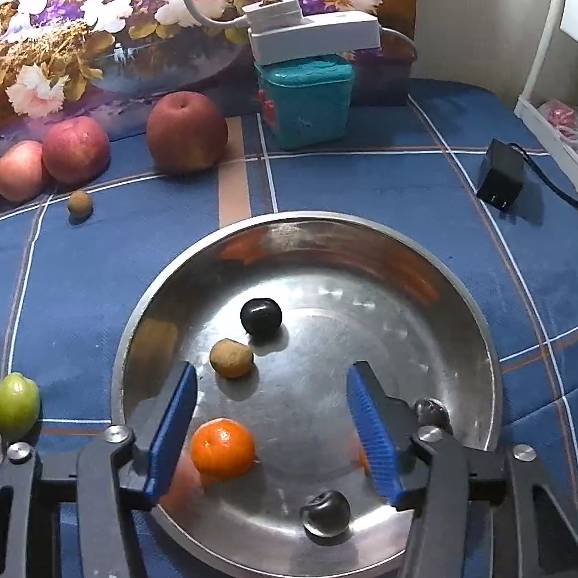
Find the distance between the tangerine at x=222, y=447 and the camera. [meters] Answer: 0.160 meters
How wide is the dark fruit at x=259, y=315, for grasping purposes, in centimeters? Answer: 2.6 centimeters
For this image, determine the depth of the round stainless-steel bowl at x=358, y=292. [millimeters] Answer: 231 millimeters
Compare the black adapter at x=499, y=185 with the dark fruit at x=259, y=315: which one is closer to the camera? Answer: the dark fruit
